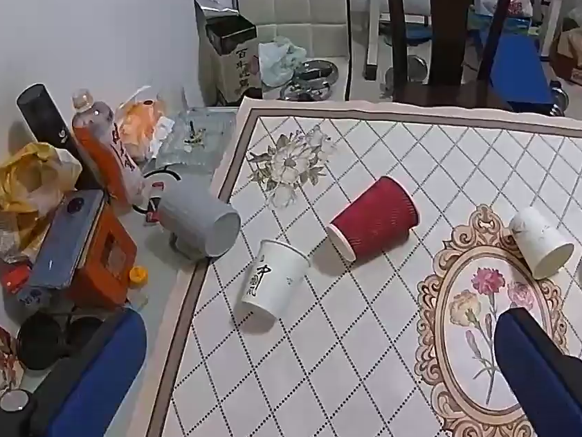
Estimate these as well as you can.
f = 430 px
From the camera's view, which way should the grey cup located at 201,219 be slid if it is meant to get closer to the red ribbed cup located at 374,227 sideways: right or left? right
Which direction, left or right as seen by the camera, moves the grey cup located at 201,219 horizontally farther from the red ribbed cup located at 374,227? left
